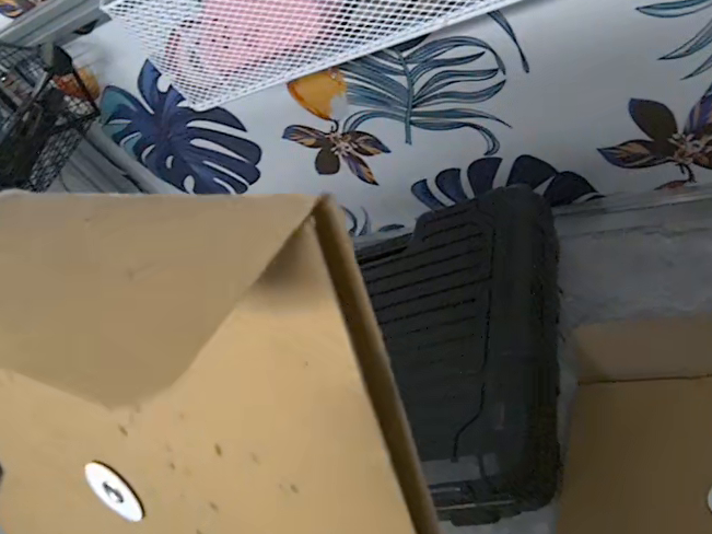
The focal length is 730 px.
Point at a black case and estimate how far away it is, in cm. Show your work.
Location: (463, 293)
Endpoints: (445, 209), (537, 505)
Span in pixels = sqrt((537 - 445)**2 + (505 - 209)**2) = 310 px
Real span ~ 27.7 cm
Depth = focal length * real span / span in pixels = 730 * 27.7 / 310 = 65.2 cm
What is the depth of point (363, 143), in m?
0.813
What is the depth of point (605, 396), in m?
0.593
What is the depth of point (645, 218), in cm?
68.9
